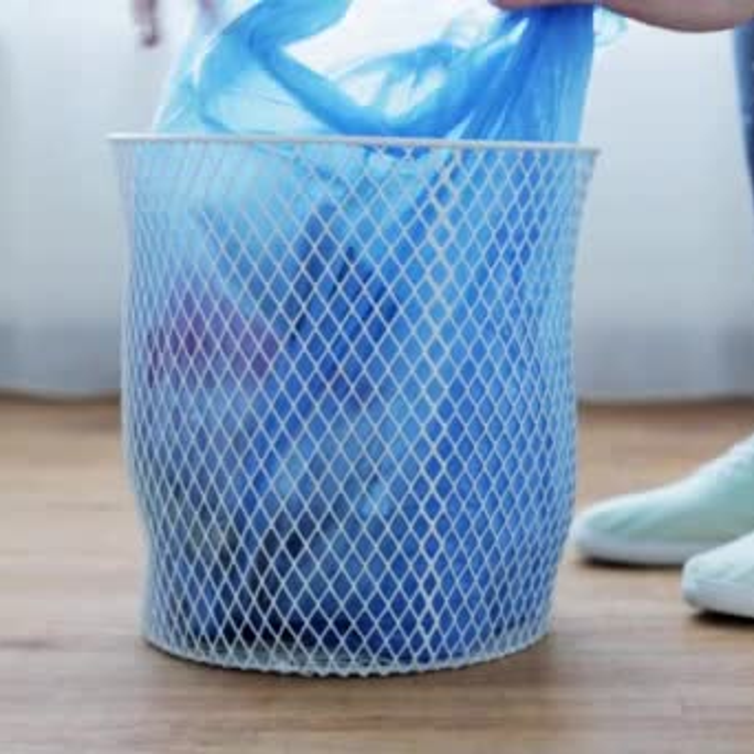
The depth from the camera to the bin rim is 1.4m.
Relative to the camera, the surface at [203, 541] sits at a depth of 1.5m.
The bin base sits 1.5m from the camera.
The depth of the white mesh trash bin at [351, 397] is 1.5m.
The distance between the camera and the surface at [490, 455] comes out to 1.5m.
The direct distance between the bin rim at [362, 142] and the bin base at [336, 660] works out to 0.3m.
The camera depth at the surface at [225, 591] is 1.5m.
